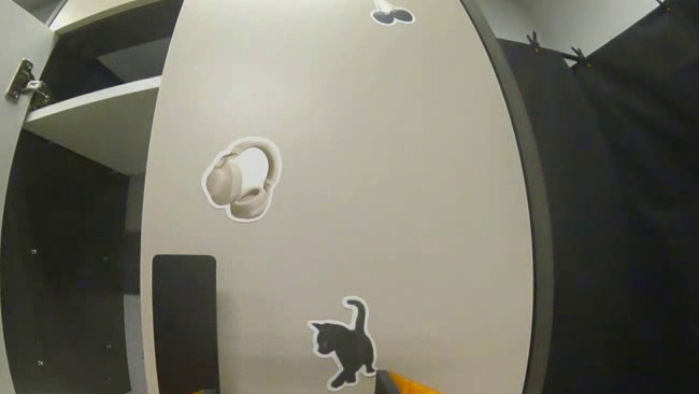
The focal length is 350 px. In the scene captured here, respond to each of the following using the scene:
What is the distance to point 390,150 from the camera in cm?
20.7

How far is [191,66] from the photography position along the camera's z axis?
217 mm

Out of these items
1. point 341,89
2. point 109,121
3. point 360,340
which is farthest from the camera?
point 109,121

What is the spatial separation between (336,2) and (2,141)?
37.4cm

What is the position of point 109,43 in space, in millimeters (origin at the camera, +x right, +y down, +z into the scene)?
(-320, -265, 353)

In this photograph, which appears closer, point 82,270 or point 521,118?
point 521,118

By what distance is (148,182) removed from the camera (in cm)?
18.9

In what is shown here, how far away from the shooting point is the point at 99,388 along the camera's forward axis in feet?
1.168

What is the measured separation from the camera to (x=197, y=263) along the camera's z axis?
0.148m

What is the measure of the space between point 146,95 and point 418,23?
0.259m

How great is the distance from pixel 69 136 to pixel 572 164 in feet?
3.396

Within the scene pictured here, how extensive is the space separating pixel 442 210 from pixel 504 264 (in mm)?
56

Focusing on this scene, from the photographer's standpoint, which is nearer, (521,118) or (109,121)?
(521,118)

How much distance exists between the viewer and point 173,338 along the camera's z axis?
0.447 ft

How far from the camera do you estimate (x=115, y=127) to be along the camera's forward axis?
0.333 metres

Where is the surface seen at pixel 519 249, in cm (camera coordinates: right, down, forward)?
(11.0, 3.3, 19.8)

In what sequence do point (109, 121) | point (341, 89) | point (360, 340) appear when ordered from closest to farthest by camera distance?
point (360, 340) < point (341, 89) < point (109, 121)

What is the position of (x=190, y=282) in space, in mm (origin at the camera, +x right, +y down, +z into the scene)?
(-75, 46, 145)

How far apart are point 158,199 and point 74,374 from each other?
409 millimetres

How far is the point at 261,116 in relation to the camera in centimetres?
20.7

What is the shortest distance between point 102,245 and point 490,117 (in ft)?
1.826

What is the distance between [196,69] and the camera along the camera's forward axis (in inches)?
8.50

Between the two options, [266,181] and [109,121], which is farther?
[109,121]
